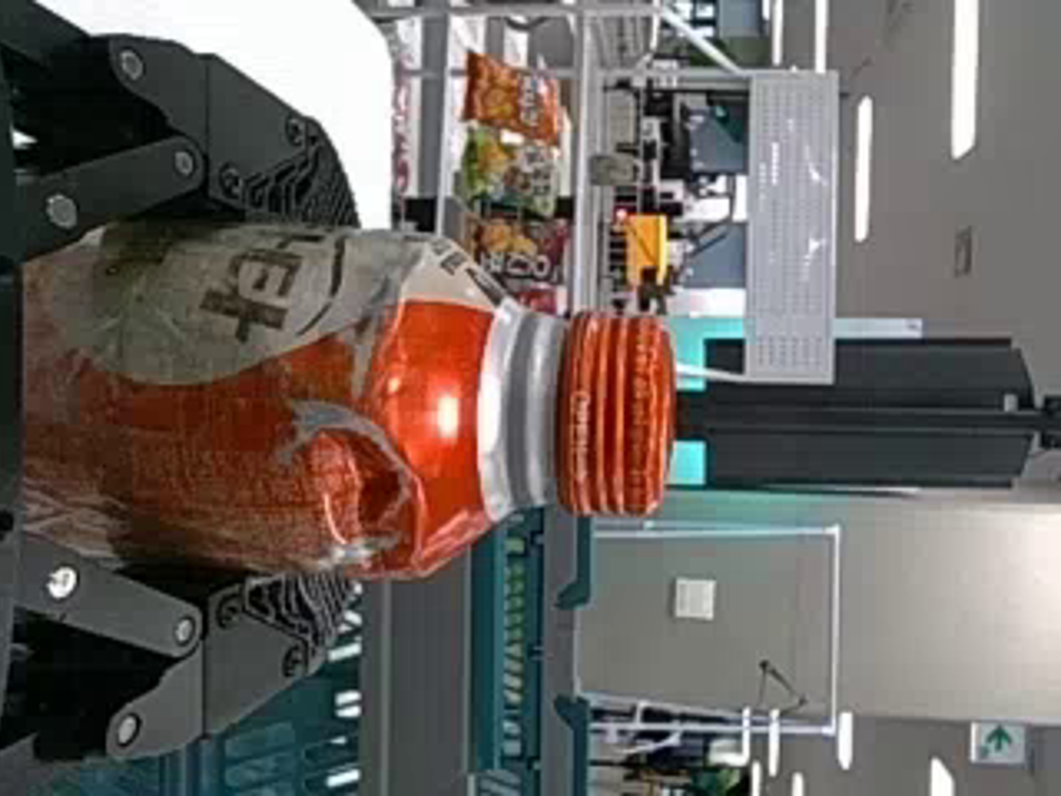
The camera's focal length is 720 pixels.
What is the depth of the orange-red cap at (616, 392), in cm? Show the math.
Physical span ≈ 3.7 cm
Edge pixels: (616, 313), (616, 515)
Span in the image = 515 - 313 = 202 px
Depth = focal length * physical span / span in the image = 720 * 3.7 / 202 = 13.2 cm
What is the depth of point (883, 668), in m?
2.265
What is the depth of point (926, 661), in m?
2.250
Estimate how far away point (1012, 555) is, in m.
2.224
